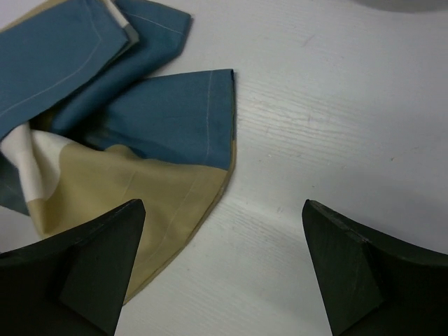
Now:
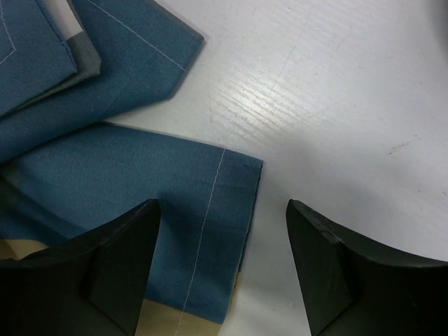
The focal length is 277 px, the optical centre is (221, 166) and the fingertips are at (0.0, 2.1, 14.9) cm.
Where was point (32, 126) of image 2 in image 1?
[112, 80]
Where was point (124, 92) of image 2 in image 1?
[155, 52]
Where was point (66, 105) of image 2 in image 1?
[128, 65]
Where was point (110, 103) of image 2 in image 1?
[149, 60]
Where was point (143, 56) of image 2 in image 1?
[160, 32]
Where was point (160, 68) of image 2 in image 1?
[171, 37]
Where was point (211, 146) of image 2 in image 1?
[204, 71]
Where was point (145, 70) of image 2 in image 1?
[163, 39]
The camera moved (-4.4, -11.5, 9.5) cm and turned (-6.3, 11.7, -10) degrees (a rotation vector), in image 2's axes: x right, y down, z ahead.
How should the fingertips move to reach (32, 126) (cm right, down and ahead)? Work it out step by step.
Match in image 1: (112, 80)
Lens distortion: small
With the camera's turn undone = (112, 80) rotated by (6.3, -11.7, 10) degrees = (56, 7)
Shift in y = 7 - 126 = -119 px
Pixels from centre = 7 - 166 = -159 px
Depth = (focal length * move down - pixels from centre * move ahead) / shift = (277 * (-11.5) - (-159) * 9.5) / (-119) = (-3185.5 - (-1510.5)) / (-119) = -1675 / (-119) = 14.1 cm
Right of the camera ≈ -9.8 cm
Down from the camera ≈ -2.1 cm
From the fingertips = (right, down, depth) - fingertips = (-9.8, -2.1, 14.1) - (0.0, 2.1, 14.9) = (-9.8, -4.2, -0.8) cm
Would closing now pinch that exact spot? no
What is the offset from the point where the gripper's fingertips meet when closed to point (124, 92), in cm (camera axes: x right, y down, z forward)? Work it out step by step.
Match in image 1: (155, 52)
Lens distortion: small
With the camera's turn undone = (155, 52) rotated by (6.3, -11.7, 10) degrees = (113, -11)
Shift in y = -11 - 92 = -103 px
Pixels from centre = -11 - 166 = -177 px
Depth = (focal length * move down - pixels from centre * move ahead) / shift = (277 * (-11.5) - (-177) * 9.5) / (-103) = (-3185.5 - (-1681.5)) / (-103) = -1504 / (-103) = 14.6 cm
Right of the camera = (x - centre x) * depth / focal length = (124 - 221) * 14.6 / 277 = -5.1 cm
Down from the camera = (y - centre y) * depth / focal length = (92 - 166) * 14.6 / 277 = -3.9 cm
From the fingertips = (right, down, depth) - fingertips = (-5.1, -3.9, 14.6) - (0.0, 2.1, 14.9) = (-5.1, -6.0, -0.3) cm
Would closing now pinch that exact spot? no
